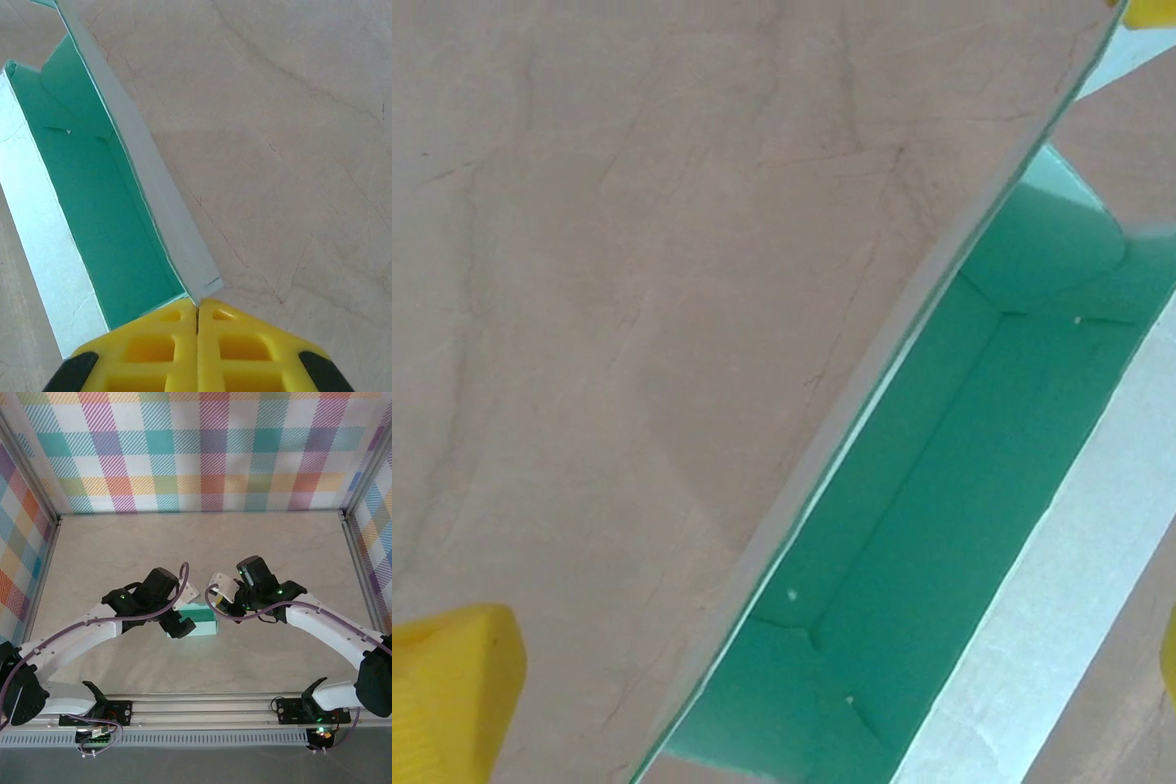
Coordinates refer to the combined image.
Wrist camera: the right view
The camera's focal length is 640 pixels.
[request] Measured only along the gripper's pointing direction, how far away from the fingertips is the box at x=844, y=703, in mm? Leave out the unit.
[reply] 61
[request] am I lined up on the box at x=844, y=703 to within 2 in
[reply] no
